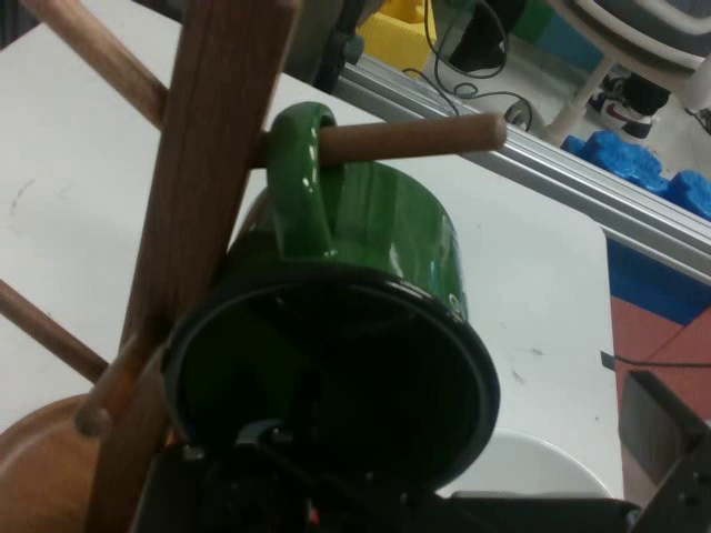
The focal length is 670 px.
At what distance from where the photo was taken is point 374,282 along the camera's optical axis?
0.154 metres

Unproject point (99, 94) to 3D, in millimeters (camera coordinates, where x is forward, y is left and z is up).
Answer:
(569, 215, 144)

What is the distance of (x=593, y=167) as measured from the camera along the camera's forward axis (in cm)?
89.6

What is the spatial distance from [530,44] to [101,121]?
81.91 inches

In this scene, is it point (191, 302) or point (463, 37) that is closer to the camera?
point (191, 302)

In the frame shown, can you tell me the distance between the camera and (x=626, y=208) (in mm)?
869

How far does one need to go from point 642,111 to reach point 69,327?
6.515ft

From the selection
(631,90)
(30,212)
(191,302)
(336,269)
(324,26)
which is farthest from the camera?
(631,90)

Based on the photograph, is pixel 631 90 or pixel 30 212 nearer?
pixel 30 212

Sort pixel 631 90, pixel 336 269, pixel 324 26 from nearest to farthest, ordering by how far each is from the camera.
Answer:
pixel 336 269
pixel 324 26
pixel 631 90

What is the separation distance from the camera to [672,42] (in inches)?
45.74

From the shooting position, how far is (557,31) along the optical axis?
2315mm

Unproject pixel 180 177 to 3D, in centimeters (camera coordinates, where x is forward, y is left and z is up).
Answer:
(17.3, 4.5, 2.3)

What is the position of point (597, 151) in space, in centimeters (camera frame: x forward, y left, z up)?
(96.4, -34.3, 16.3)

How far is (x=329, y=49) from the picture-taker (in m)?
0.722

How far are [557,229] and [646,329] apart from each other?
441mm

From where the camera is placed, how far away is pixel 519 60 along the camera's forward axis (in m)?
2.228

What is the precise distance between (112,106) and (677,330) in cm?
86.9

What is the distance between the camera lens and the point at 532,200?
0.720m

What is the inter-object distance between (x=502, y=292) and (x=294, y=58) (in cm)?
35.3

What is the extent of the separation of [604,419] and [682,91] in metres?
0.894

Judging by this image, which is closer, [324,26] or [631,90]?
[324,26]

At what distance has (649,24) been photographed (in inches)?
45.83
